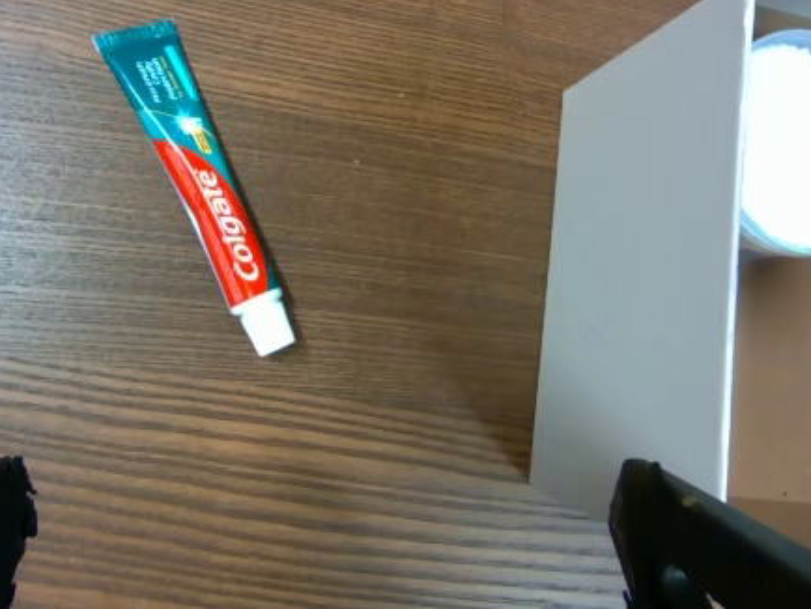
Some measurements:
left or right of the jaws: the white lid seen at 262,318 left
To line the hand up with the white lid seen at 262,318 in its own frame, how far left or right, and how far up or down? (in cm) left 2.4 cm, down 4.8 cm
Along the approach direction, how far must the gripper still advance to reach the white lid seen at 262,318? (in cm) 13.5 cm
